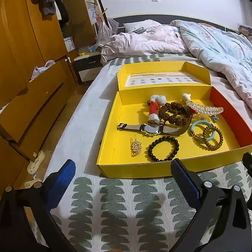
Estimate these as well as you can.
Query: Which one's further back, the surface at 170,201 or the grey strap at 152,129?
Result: the grey strap at 152,129
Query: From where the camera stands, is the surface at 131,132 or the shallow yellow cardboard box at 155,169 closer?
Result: the shallow yellow cardboard box at 155,169
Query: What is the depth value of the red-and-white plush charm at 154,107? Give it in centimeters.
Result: about 30 cm
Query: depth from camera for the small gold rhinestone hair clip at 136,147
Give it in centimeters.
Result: about 25 cm
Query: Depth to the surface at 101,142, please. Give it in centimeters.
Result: about 28 cm
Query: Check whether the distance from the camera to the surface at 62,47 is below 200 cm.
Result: yes
